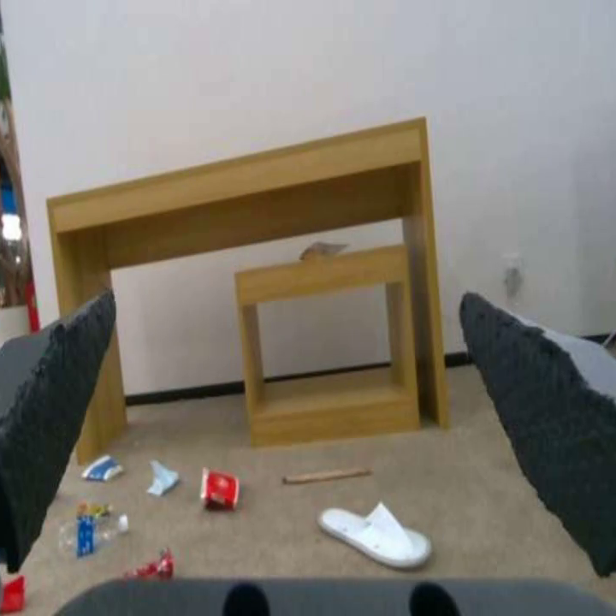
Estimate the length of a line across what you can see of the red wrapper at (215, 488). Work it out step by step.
Physical size ≈ 10.5 cm
Edge pixels: (201, 487), (238, 491)
Apparent size = √((238 − 201)² + (491 − 487)²) = 37 px
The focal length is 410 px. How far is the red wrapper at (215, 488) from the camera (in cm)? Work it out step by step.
Distance = focal length × physical size / apparent size = 410 × 10.5 / 37 = 116.4 cm
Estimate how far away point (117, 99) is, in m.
2.127
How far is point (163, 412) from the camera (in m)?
2.012
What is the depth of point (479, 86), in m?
1.875
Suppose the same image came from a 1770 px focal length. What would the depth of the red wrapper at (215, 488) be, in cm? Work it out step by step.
Distance = focal length × physical size / apparent size = 1770 × 10.5 / 37 = 502.3 cm
